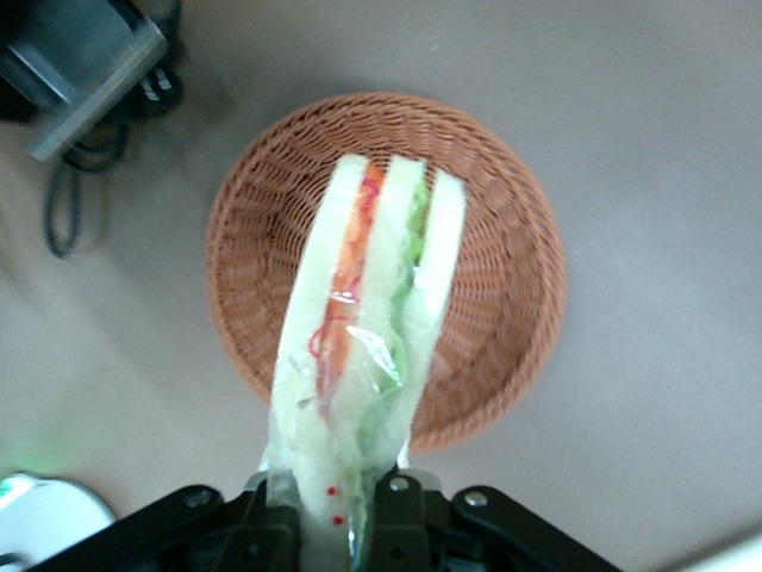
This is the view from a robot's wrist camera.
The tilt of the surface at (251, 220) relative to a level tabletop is 64 degrees.
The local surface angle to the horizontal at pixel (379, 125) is 58 degrees.
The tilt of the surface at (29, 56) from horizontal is 14 degrees.
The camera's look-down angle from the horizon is 72 degrees.
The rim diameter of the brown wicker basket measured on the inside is 27 cm.
